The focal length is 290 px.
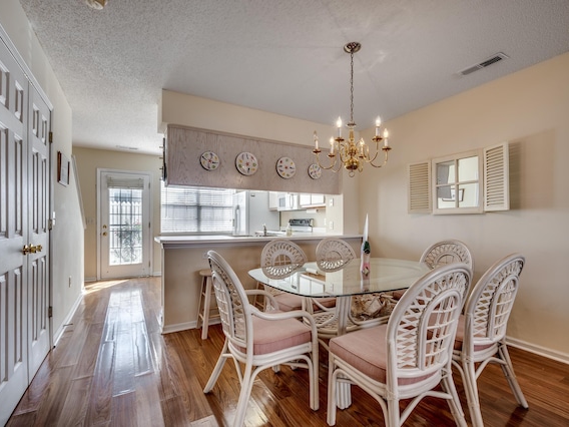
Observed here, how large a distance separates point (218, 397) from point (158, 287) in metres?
3.61

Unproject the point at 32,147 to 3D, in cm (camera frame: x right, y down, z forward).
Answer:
(-185, -48, 216)

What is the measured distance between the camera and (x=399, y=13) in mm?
1942

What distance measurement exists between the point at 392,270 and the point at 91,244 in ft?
18.6

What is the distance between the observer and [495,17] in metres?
1.97

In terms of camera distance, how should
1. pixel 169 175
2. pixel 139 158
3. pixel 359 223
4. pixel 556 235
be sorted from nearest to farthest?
pixel 556 235, pixel 169 175, pixel 359 223, pixel 139 158

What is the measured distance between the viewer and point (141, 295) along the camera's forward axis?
4545 mm

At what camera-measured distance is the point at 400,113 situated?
12.4 feet

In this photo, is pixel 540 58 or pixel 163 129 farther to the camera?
pixel 163 129

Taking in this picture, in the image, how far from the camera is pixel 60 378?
2171mm

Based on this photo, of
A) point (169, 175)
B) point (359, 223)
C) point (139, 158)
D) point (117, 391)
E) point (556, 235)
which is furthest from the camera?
point (139, 158)

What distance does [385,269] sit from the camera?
248cm

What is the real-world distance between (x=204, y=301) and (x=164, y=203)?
11.6ft

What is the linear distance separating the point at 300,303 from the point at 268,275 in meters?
0.38

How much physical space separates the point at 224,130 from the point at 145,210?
3456 millimetres

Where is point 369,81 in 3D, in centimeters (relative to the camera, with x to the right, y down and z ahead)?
(86, -134, 291)

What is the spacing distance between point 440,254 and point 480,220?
620 mm

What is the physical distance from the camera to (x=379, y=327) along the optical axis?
177 centimetres

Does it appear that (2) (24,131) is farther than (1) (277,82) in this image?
No

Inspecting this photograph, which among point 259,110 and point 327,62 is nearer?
point 327,62

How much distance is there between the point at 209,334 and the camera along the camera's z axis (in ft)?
9.93

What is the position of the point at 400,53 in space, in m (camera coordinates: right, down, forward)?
(0.98, -1.34, 2.40)

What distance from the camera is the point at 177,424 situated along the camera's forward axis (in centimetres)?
166
